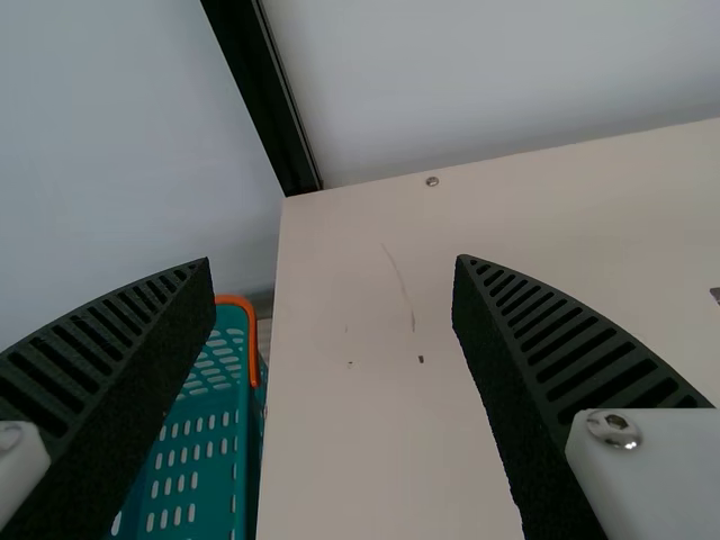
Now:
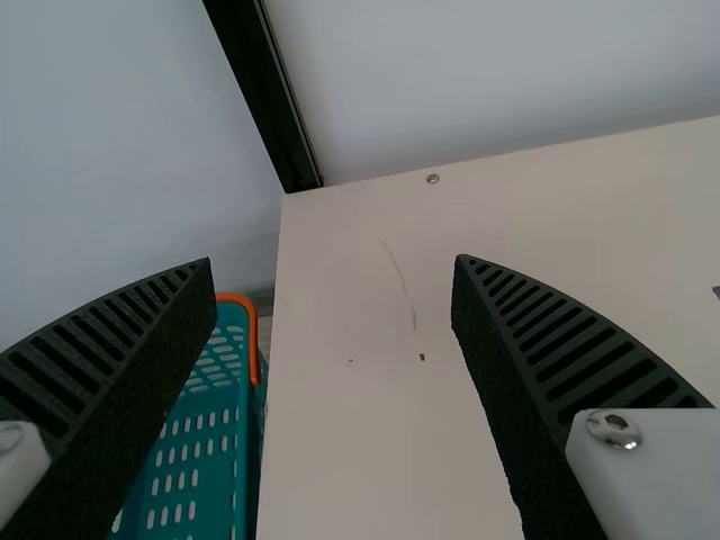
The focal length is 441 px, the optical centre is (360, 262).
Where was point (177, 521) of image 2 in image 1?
[176, 524]
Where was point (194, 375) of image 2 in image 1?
[193, 377]
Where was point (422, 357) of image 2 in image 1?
[421, 359]
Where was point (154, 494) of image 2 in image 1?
[154, 496]
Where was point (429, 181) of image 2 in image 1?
[428, 184]
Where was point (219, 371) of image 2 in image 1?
[219, 374]
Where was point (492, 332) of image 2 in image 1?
on the gripper
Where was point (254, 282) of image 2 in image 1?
[254, 285]
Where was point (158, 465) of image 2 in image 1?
[157, 467]
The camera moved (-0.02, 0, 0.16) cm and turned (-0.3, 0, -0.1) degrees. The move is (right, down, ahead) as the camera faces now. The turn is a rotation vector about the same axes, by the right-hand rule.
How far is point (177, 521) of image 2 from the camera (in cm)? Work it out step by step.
In image 1: (176, 524)
Lens distortion: small
With the camera's turn undone = (176, 524) rotated by (0.3, 0, 0.1) degrees = (176, 521)
Disparity in x = 176 - 177 = -1 px, too small to triangulate
Estimated depth ~ 52.7 cm
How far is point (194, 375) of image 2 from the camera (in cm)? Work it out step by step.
In image 1: (193, 377)
Lens distortion: small
With the camera's turn undone = (193, 377) rotated by (0.3, 0, 0.1) degrees = (193, 374)
Disparity in x = 193 - 194 = -1 px, too small to triangulate
Estimated depth ~ 57.9 cm
